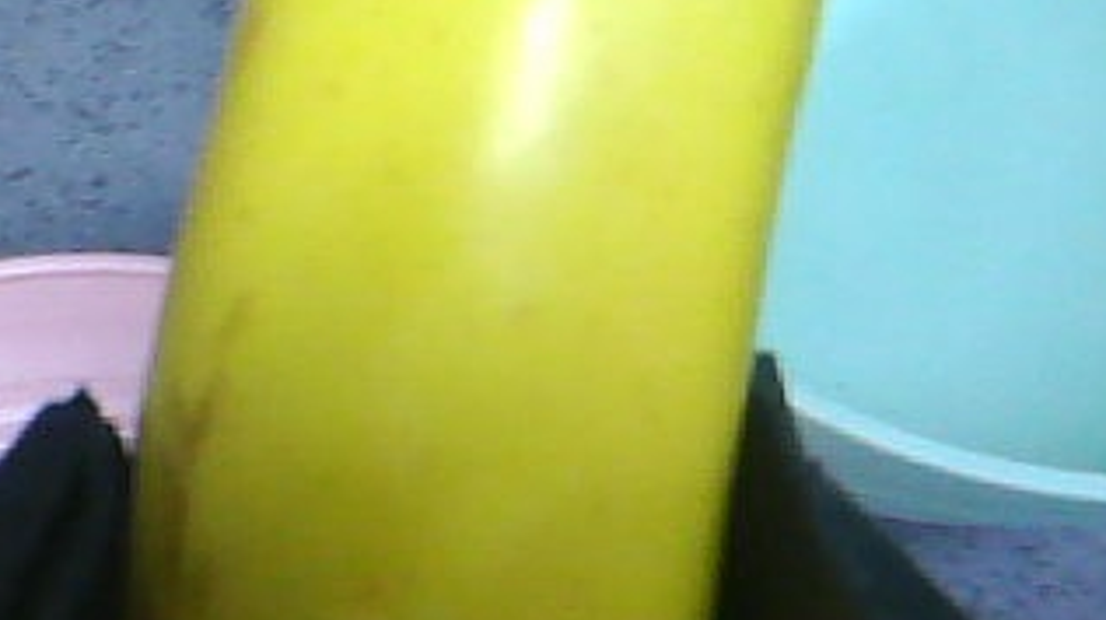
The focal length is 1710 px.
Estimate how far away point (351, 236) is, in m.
0.10
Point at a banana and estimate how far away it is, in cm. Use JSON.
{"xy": [439, 418], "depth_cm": 9.6}
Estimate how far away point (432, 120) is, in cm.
9.8
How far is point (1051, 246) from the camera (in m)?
0.32
